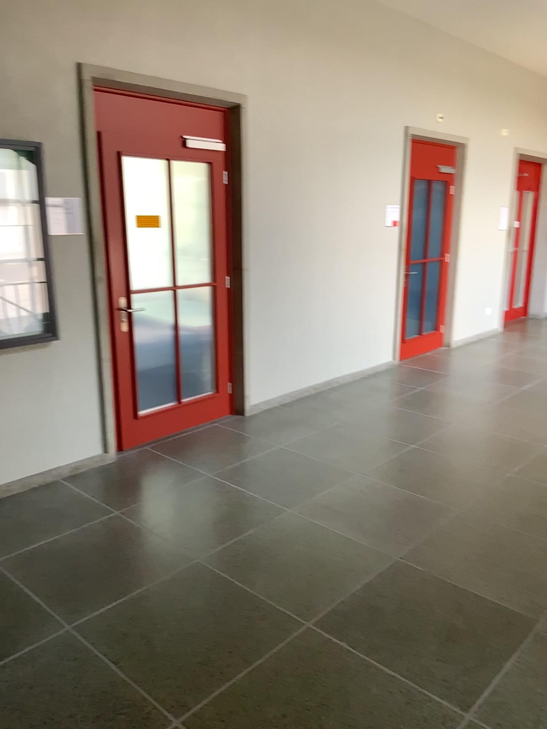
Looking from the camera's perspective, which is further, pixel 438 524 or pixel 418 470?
pixel 418 470

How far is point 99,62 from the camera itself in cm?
359

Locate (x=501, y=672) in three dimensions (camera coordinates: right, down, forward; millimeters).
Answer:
(830, 1144, 2201)

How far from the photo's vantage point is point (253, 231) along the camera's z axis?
481 centimetres

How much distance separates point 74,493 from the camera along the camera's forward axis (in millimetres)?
3592

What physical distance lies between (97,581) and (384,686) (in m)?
1.33

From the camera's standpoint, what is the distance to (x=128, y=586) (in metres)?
2.70

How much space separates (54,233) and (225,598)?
7.48ft

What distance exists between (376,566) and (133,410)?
2.14 m

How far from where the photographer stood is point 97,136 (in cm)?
370

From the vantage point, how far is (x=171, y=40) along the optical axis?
3.94m

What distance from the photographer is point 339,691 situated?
2115mm

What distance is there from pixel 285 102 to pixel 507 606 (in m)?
3.89

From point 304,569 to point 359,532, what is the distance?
1.50 ft

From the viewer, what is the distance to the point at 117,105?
12.4 feet

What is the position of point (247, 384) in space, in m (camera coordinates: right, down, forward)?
(-0.20, 0.23, 4.98)

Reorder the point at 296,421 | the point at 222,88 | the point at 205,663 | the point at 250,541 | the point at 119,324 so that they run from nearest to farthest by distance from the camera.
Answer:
the point at 205,663
the point at 250,541
the point at 119,324
the point at 222,88
the point at 296,421

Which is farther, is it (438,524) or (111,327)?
(111,327)

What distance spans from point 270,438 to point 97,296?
162cm

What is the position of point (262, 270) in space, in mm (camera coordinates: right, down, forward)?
(-83, -697, 4926)

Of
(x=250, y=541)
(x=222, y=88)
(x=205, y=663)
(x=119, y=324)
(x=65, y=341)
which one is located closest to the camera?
(x=205, y=663)

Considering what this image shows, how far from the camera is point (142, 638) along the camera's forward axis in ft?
7.78
